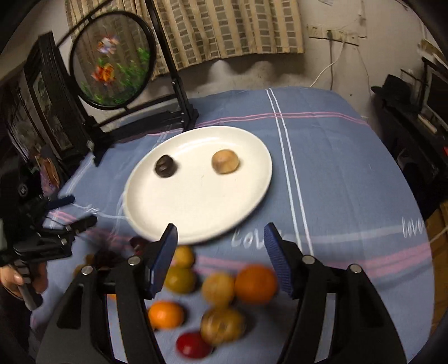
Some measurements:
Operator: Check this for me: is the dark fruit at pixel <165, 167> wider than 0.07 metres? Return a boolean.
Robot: False
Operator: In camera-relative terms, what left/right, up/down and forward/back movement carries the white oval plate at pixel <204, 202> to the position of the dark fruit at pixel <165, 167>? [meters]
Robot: Left by 0.08 metres, then up by 0.06 metres, then forward by 0.05 metres.
